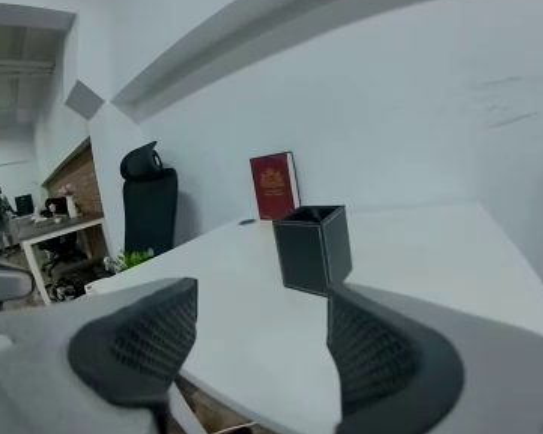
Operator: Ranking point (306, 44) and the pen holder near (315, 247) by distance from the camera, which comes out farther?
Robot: point (306, 44)
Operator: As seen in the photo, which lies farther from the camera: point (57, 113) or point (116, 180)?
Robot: point (57, 113)
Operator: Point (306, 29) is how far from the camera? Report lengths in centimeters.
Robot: 56
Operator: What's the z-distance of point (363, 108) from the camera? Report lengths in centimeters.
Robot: 57
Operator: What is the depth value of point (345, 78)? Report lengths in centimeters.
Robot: 57
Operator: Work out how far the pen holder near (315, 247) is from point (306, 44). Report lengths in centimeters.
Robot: 63
